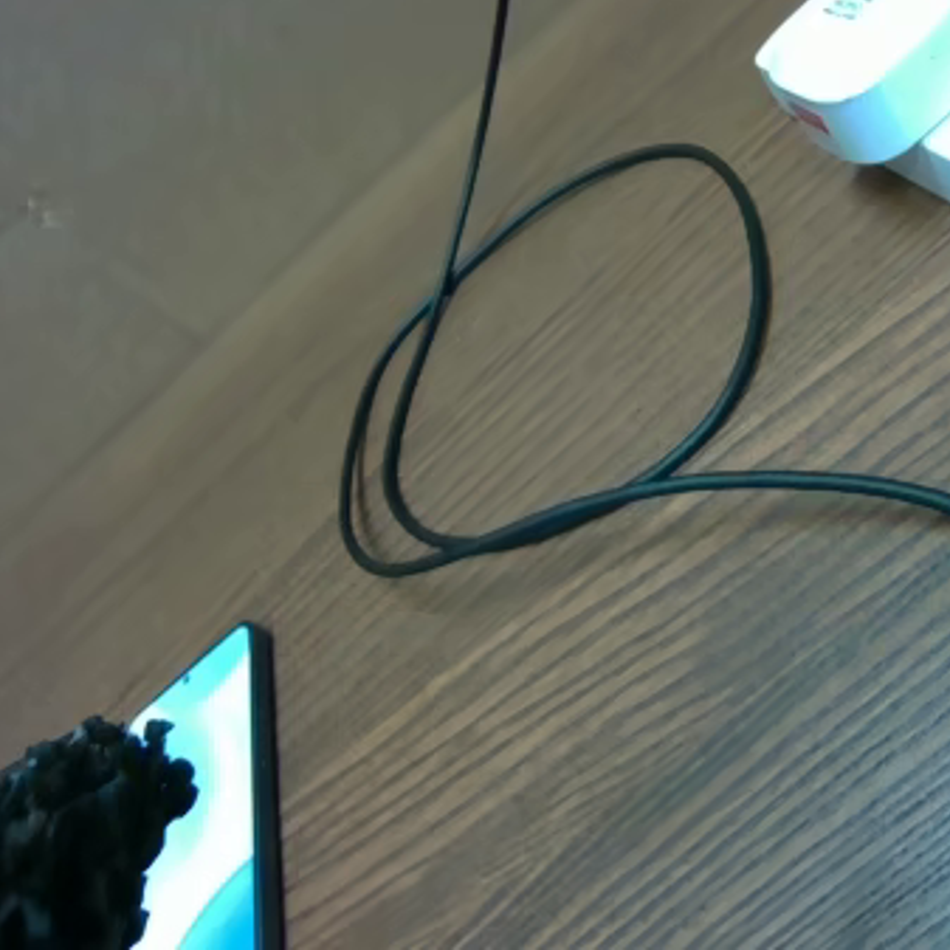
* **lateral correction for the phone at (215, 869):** left
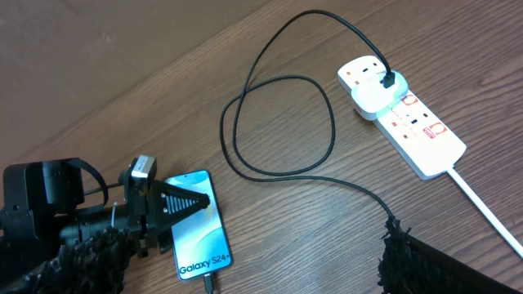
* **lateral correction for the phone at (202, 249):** left
